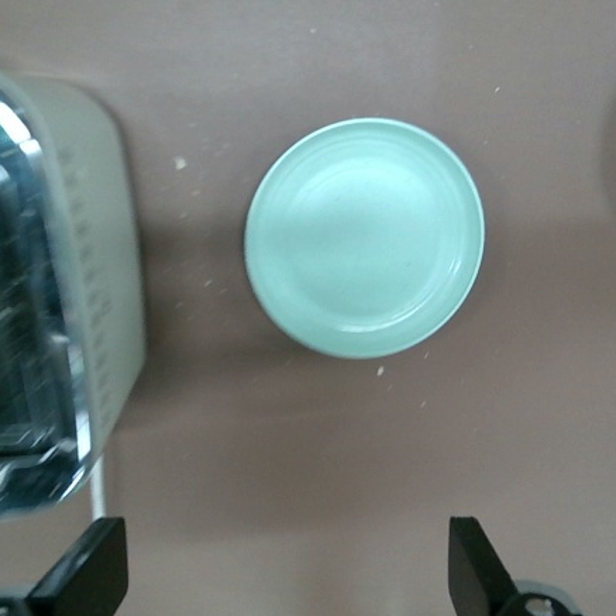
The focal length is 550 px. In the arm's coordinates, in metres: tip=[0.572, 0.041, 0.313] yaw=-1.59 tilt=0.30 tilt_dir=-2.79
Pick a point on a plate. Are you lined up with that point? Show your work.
Plate: at (365, 231)
Spot straight below the gripper: (269, 264)
Gap right in the image ≈ 0.083 m
Gap up in the image ≈ 0.022 m
Image right, in the arm's axes = (cos(yaw), sin(yaw)) = (cos(-1.59), sin(-1.59)) = (-0.019, -1.000)
Image up, in the arm's axes = (-sin(yaw), cos(yaw)) = (1.000, -0.019)
Move = gap right * image right + gap up * image up = 0.083 * (-0.019, -1.000) + 0.022 * (1.000, -0.019) = (0.020, -0.083) m
New position = tip + move = (0.572, 0.041) + (0.020, -0.083) = (0.592, -0.042) m
Distance to move = sqrt(0.020^2 + (-0.083)^2) = 0.085 m
Lined up (within 0.02 m)? 0.085 >= 0.02, so no
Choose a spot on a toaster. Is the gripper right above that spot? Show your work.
Toaster: at (7, 322)
Spot straight below the gripper: (269, 264)
Gap right in the image ≈ -0.136 m
Gap up in the image ≈ 0.020 m (measured in the arm's xy plane; from this camera angle, the point appears below the landing spot)
Image right, in the arm's axes = (cos(yaw), sin(yaw)) = (cos(-1.59), sin(-1.59)) = (-0.019, -1.000)
Image up, in the arm's axes = (-sin(yaw), cos(yaw)) = (1.000, -0.019)
Move = gap right * image right + gap up * image up = -0.136 * (-0.019, -1.000) + 0.020 * (1.000, -0.019) = (0.023, 0.136) m
New position = tip + move = (0.572, 0.041) + (0.023, 0.136) = (0.595, 0.177) m
Distance to move = sqrt(0.023^2 + 0.136^2) = 0.138 m
Lined up (within 0.02 m)? 0.138 >= 0.02, so no
